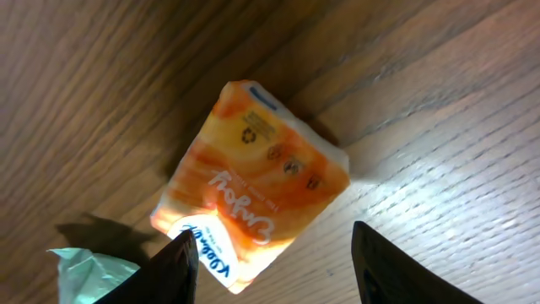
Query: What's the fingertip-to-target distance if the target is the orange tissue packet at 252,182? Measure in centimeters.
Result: 2.4 centimeters
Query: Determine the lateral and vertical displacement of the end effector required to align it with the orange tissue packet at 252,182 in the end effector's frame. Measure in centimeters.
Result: 0.5 centimeters to the left, 2.2 centimeters up
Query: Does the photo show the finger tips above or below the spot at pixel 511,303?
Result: above
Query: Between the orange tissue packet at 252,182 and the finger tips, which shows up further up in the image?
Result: the orange tissue packet at 252,182
